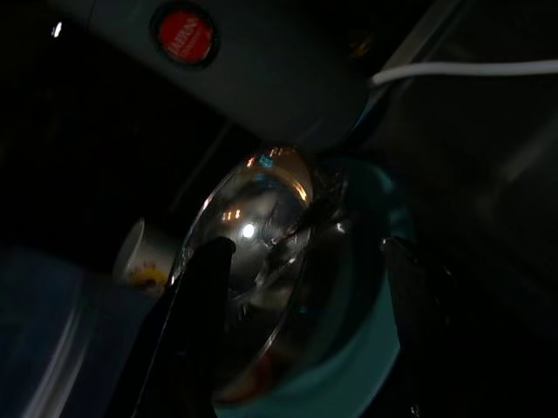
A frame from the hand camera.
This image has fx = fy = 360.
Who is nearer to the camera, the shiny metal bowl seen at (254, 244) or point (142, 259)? shiny metal bowl seen at (254, 244)
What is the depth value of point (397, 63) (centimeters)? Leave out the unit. 32.9
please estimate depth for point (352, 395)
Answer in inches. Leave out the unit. 6.6
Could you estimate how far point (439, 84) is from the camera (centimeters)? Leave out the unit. 31.9
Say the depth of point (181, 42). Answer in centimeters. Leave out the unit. 24.1
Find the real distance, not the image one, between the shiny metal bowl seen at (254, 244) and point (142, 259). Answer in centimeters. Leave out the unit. 24.2
